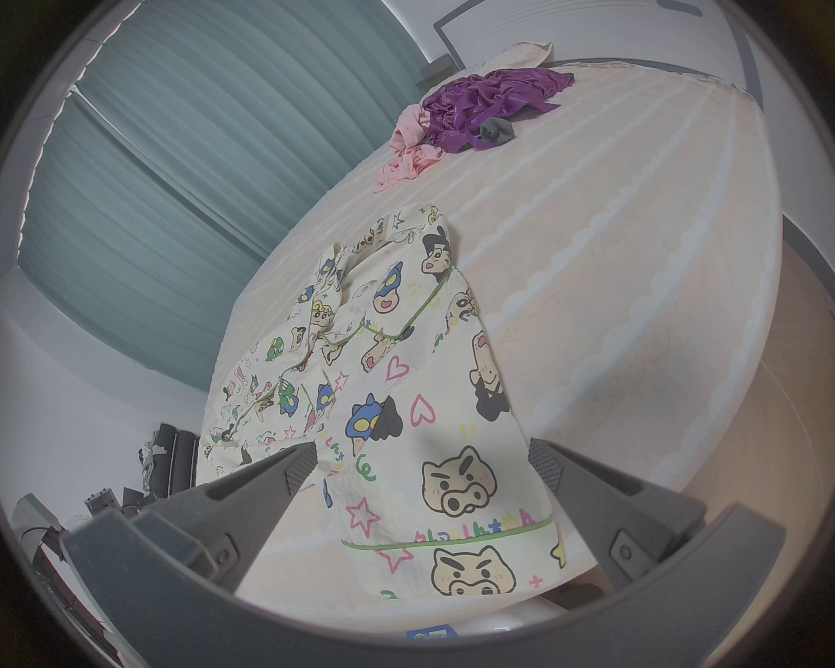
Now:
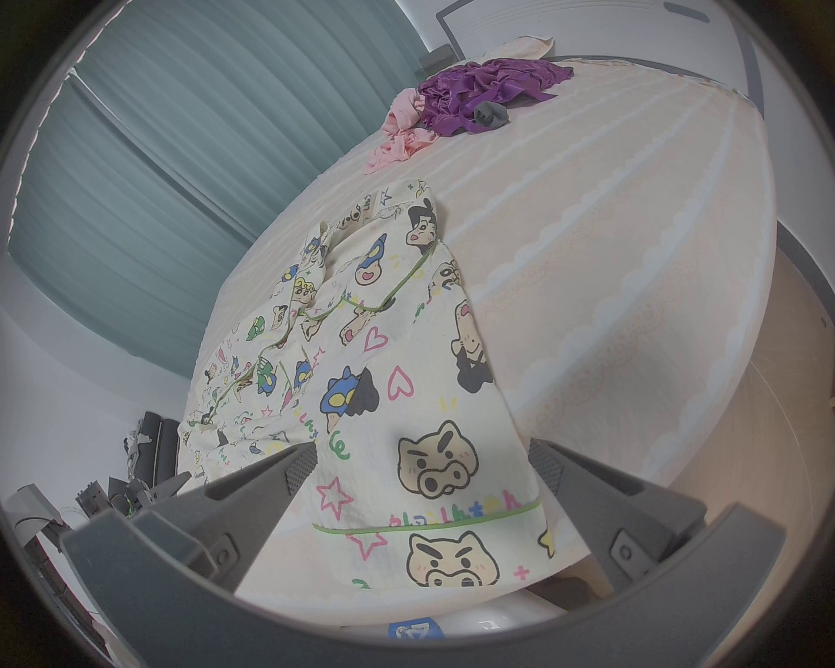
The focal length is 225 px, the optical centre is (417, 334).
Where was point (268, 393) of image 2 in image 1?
[290, 414]
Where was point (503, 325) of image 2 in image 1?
[518, 355]
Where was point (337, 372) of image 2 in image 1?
[360, 398]
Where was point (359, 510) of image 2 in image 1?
[386, 528]
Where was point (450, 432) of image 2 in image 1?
[471, 456]
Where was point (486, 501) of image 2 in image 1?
[504, 518]
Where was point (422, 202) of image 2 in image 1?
[435, 230]
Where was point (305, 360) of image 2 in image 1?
[327, 384]
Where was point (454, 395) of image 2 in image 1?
[473, 423]
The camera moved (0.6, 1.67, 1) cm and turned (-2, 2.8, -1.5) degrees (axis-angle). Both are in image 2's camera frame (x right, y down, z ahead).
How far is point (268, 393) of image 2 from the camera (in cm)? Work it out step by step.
In image 1: (290, 414)
Lens distortion: too large to triangulate
Depth ~ 24.2 cm
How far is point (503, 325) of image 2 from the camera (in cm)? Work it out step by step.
In image 1: (518, 355)
Lens distortion: small
Corrected for the turn = (518, 355) rotated by (2, -2.8, 1.5) degrees = (504, 349)
Disparity in y = 349 - 325 = 24 px
Pixels from centre = 349 - 334 = 15 px
Depth = (focal length * move down - pixels from centre * move ahead) / disparity = (225 * 1.67 - 15 * 1) / 24 = (375.75 - 15) / 24 = 360.75 / 24 = 15.0 cm
